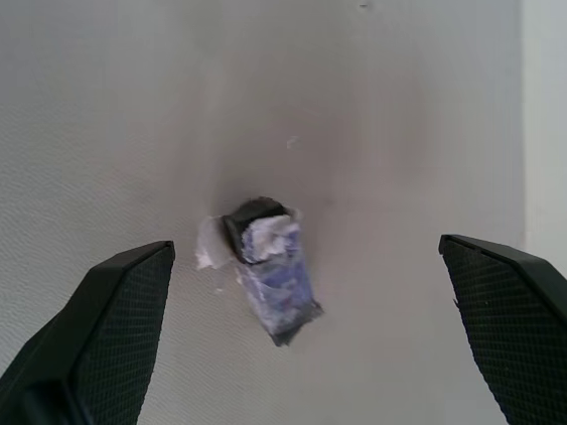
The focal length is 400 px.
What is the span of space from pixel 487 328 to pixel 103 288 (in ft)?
0.247

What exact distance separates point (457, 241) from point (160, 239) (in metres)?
0.075

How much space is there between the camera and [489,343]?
81 millimetres

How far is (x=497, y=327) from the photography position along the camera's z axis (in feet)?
0.257

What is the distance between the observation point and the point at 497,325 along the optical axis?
0.257 feet

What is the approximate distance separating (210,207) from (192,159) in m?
0.014

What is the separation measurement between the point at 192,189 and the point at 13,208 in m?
0.042

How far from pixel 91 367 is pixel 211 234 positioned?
0.056 m

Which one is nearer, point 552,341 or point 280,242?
point 552,341

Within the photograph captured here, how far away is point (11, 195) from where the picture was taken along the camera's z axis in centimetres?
8.7

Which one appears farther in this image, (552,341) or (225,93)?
(225,93)

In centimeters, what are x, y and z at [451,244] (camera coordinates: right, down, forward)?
(4.1, 0.8, 9.8)

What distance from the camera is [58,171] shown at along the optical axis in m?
0.091

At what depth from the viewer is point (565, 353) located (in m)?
0.060

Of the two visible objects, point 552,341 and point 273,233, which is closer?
point 552,341

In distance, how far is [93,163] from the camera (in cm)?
9.5

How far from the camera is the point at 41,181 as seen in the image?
0.294 feet

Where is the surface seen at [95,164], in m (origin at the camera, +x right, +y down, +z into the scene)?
(-0.046, -0.012, 0.096)

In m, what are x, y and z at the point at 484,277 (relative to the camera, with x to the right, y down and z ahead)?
(0.042, 0.014, 0.083)

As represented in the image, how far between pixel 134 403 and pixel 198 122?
7.1cm

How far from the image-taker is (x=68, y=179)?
3.64 inches
